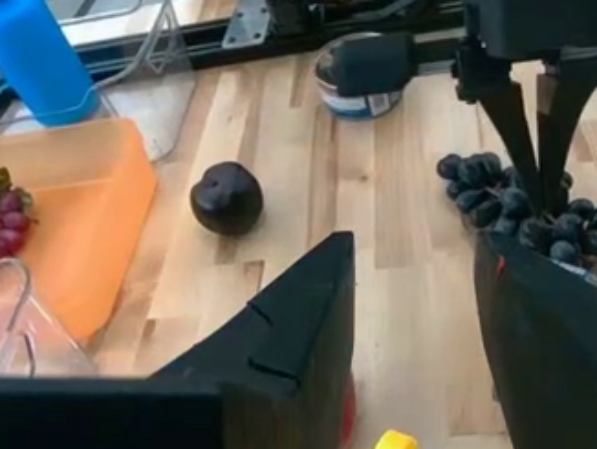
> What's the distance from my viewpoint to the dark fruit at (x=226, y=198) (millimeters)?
roughly 463 mm
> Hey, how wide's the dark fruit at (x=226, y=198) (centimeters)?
roughly 5.7 cm
